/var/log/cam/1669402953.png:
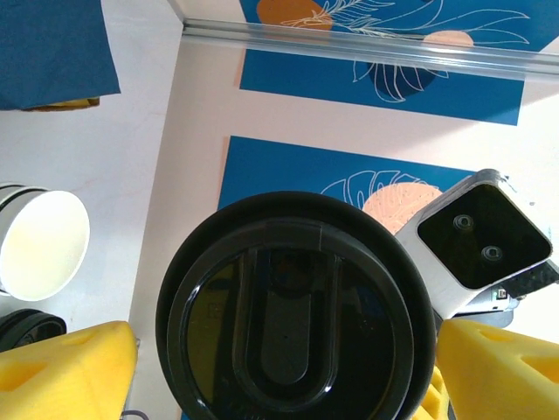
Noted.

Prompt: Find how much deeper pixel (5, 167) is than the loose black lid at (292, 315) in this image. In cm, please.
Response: 28.8 cm

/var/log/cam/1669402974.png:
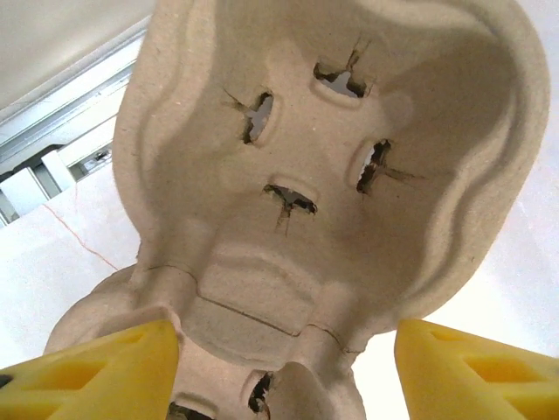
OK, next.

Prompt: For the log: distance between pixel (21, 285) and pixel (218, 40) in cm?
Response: 17.1 cm

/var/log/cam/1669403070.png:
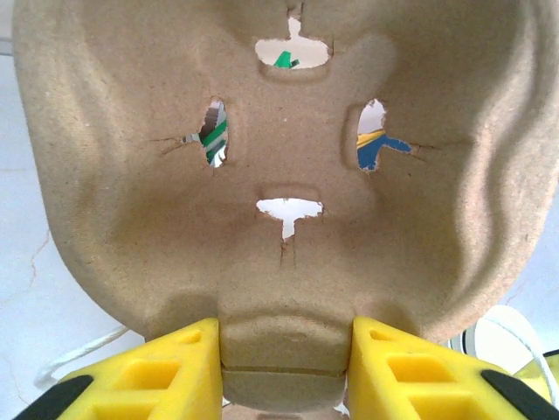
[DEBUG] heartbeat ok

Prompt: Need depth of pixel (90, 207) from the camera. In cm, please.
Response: 7.7 cm

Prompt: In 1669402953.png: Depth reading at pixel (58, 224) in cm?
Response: 28.6 cm

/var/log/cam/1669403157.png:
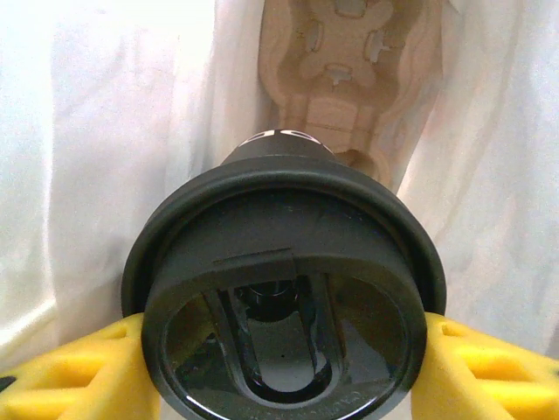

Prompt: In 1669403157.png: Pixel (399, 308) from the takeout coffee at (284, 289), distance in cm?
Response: 2.5 cm

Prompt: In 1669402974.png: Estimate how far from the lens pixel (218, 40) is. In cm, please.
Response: 8.8 cm

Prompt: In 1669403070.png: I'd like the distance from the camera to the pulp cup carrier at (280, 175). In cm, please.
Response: 10.2 cm

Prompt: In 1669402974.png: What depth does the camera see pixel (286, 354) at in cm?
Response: 10.2 cm

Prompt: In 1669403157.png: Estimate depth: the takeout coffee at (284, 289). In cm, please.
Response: 7.6 cm

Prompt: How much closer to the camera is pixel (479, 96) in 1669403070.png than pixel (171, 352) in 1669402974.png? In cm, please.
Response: 2.1 cm

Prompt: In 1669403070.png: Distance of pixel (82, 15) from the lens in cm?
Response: 6.7 cm

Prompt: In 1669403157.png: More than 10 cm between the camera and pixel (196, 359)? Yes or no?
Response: no

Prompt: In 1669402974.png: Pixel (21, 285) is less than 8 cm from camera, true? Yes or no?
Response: no

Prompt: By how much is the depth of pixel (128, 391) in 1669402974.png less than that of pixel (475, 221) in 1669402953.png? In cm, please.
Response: 8.3 cm

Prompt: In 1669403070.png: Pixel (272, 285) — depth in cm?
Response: 8.6 cm

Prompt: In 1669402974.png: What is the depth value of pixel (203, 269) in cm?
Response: 10.0 cm

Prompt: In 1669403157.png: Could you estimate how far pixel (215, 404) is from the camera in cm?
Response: 8.6 cm

